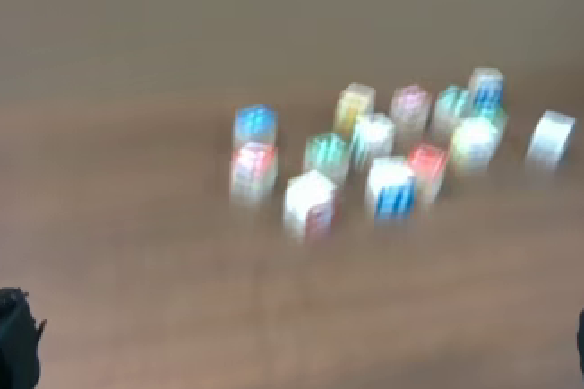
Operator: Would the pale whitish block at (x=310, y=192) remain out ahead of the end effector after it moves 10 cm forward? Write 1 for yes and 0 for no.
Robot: 1
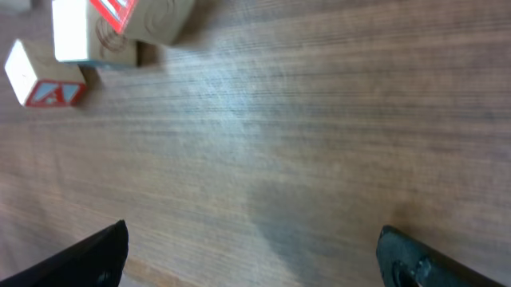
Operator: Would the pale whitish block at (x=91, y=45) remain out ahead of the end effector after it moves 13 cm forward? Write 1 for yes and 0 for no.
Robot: 0
